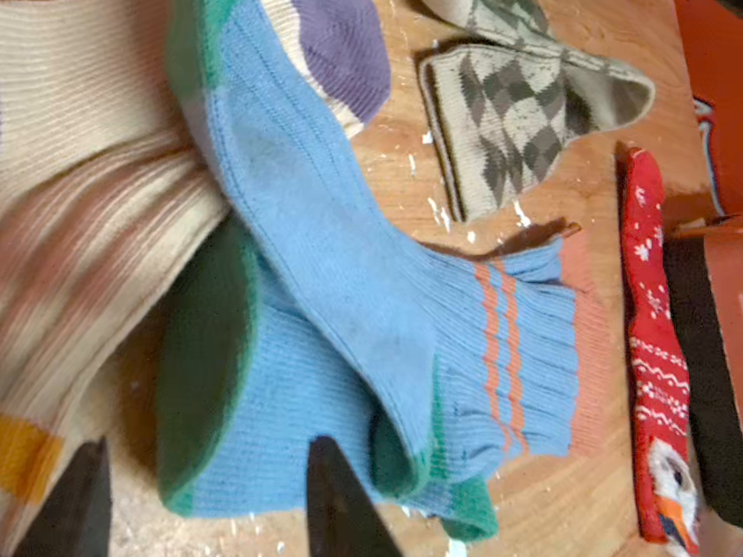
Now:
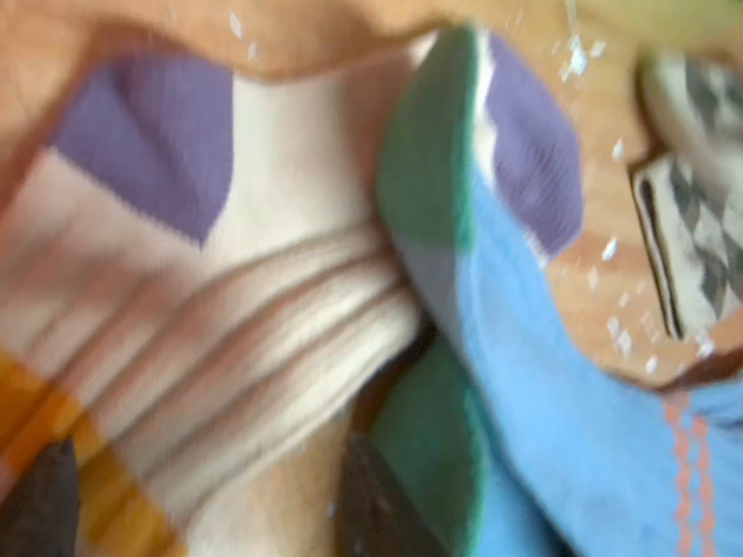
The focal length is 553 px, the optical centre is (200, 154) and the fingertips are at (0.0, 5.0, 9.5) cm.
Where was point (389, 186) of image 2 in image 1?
[168, 61]
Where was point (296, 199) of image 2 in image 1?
[92, 113]
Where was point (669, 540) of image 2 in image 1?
[476, 378]
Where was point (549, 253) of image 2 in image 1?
[360, 123]
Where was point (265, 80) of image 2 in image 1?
out of view
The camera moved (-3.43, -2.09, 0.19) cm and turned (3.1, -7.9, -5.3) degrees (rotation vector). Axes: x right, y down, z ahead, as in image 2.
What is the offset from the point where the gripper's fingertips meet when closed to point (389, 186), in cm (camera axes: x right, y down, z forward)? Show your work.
Match in image 1: (168, 61)
Lens distortion: small
Without the rotation = (168, 61) rotated by (-3.1, 7.9, 5.3) degrees = (252, 92)
Shift in x = 252 - 389 = -137 px
Pixels from centre = 252 - 200 = 52 px
Depth = (focal length * move right - pixels from centre * move ahead) / shift = (553 * (-3.43) - 52 * 0.19) / (-137) = (-1896.79 - 9.88) / (-137) = -1906.67 / (-137) = 13.9 cm
Right of the camera = (x - centre x) * depth / focal length = (389 - 200) * 13.9 / 553 = 4.8 cm
Down from the camera = (y - centre y) * depth / focal length = (186 - 154) * 13.9 / 553 = 0.8 cm
From the fingertips = (right, down, depth) - fingertips = (4.8, 0.8, 13.9) - (0.0, 5.0, 9.5) = (4.8, -4.2, 4.4) cm
Between the fingers? no
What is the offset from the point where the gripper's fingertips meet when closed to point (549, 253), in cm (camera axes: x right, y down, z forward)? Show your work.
Match in image 1: (360, 123)
Lens distortion: small
Without the rotation = (360, 123) rotated by (-3.1, 7.9, 5.3) degrees = (447, 171)
Shift in x = 447 - 549 = -102 px
Pixels from centre = 447 - 200 = 247 px
Depth = (focal length * move right - pixels from centre * move ahead) / shift = (553 * (-3.43) - 247 * 0.19) / (-102) = (-1896.79 - 46.93) / (-102) = -1943.72 / (-102) = 19.1 cm
Right of the camera ≈ 12.1 cm
Down from the camera ≈ 3.2 cm
From the fingertips = (right, down, depth) - fingertips = (12.1, 3.2, 19.1) - (0.0, 5.0, 9.5) = (12.1, -1.8, 9.6) cm
Between the fingers? no
